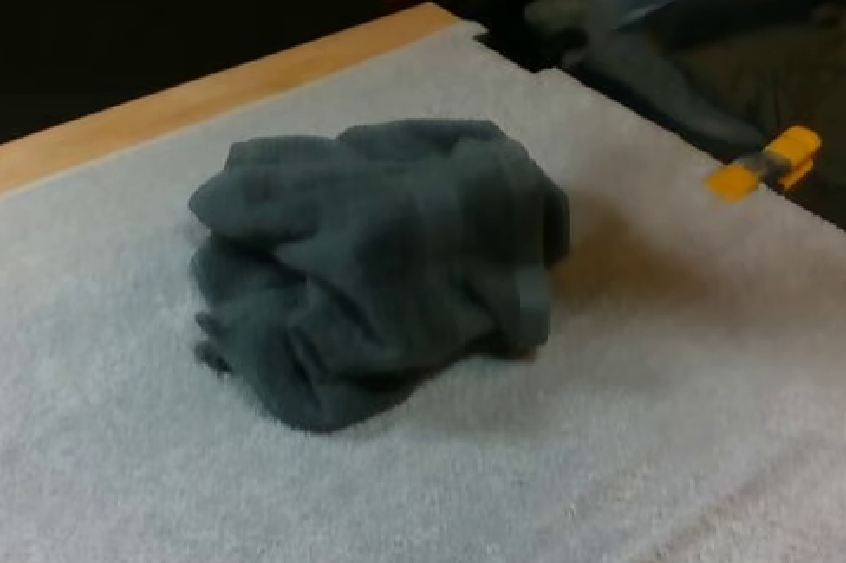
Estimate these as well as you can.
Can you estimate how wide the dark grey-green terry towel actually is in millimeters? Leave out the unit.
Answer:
209
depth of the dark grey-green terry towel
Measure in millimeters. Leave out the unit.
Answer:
540
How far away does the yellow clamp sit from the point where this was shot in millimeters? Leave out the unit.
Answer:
715
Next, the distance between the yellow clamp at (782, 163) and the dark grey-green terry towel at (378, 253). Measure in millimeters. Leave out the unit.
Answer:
325
